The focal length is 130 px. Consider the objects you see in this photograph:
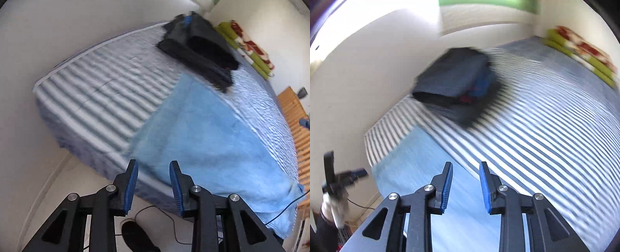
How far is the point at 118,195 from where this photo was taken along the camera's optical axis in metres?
0.071

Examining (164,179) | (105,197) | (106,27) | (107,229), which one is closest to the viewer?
(107,229)

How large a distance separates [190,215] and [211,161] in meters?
0.169

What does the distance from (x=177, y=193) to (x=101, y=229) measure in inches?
2.11

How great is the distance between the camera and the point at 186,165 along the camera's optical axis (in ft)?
0.628

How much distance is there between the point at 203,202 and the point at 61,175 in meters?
0.717

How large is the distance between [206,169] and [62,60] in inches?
16.57

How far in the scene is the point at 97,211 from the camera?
0.053 metres

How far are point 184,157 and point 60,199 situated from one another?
2.224ft

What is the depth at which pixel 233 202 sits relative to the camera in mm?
58

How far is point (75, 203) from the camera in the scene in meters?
0.057

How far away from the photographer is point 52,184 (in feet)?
1.534

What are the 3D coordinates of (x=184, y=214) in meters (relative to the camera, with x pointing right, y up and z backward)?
(0.017, -0.052, -0.062)

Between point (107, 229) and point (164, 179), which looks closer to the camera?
point (107, 229)

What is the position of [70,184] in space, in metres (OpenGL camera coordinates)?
(-0.436, -0.295, -0.515)

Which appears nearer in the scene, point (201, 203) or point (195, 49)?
point (201, 203)

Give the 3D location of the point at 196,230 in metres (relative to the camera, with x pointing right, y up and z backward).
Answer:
(0.020, -0.051, -0.046)

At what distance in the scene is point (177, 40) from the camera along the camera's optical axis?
311 mm

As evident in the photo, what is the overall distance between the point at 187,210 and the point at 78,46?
1.362 ft

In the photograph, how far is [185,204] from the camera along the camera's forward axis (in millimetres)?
64

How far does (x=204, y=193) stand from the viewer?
0.227 feet

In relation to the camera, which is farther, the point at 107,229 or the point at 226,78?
the point at 226,78

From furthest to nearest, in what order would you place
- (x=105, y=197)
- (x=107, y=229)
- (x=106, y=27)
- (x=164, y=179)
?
1. (x=106, y=27)
2. (x=164, y=179)
3. (x=105, y=197)
4. (x=107, y=229)
